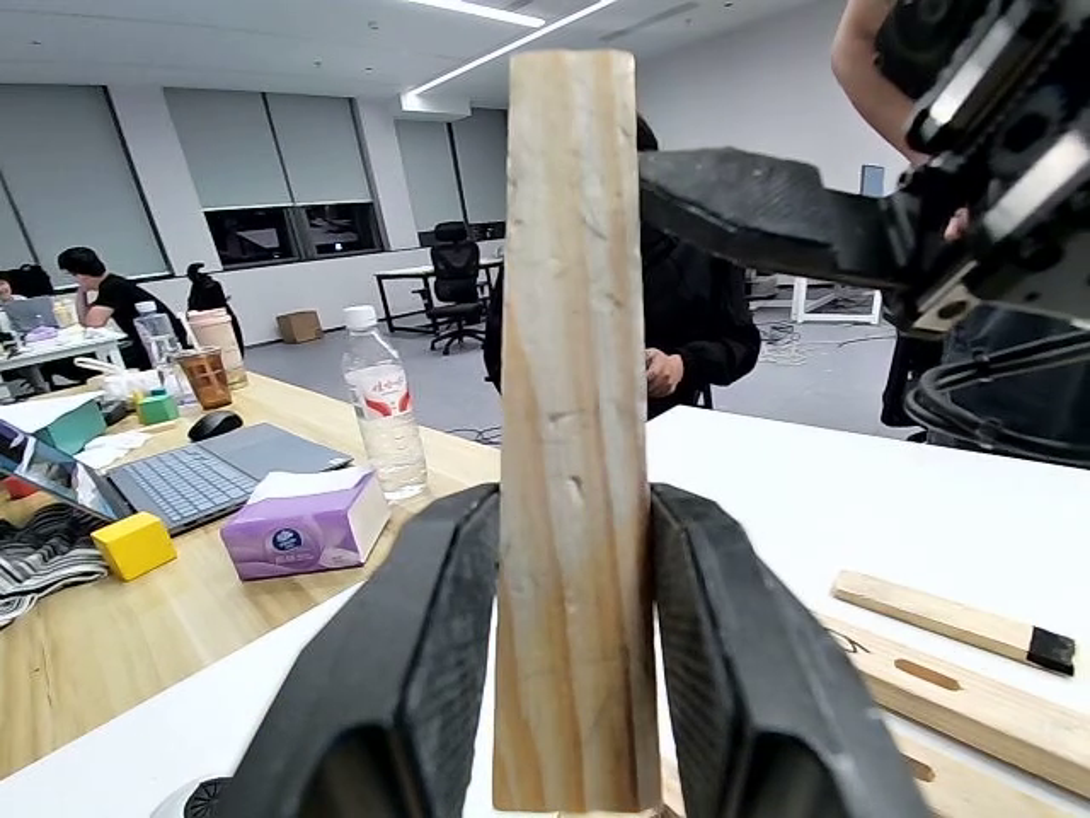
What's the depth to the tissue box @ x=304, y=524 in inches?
18.6 inches
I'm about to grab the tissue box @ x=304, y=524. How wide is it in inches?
3.9 inches
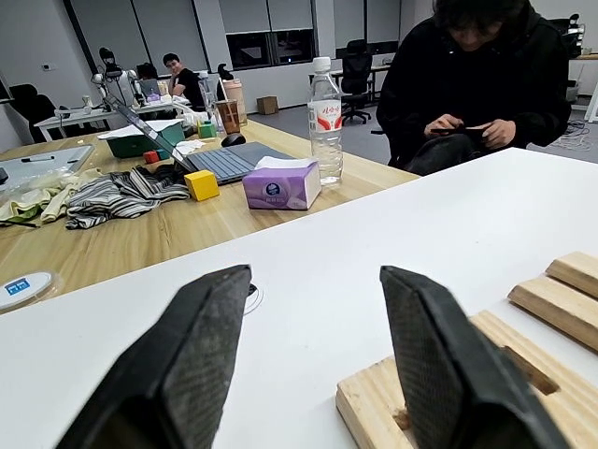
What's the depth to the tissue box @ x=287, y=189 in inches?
19.0 inches
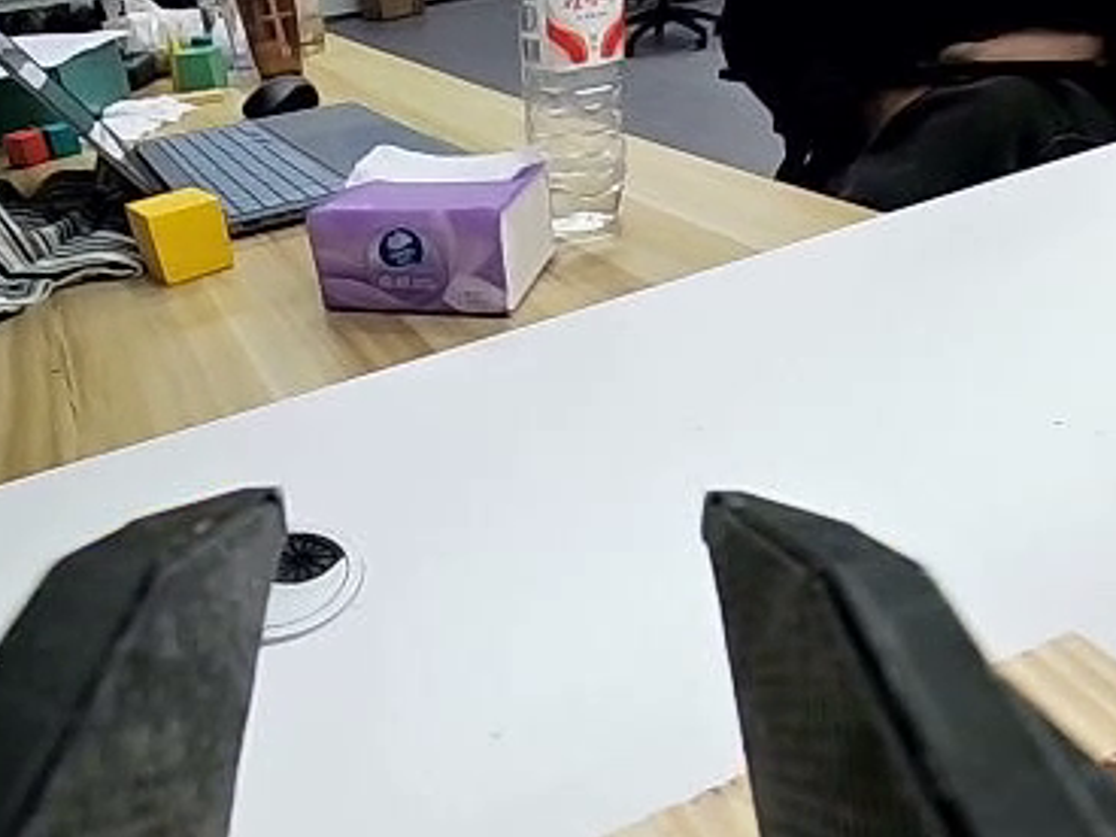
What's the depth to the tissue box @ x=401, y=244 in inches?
19.5 inches
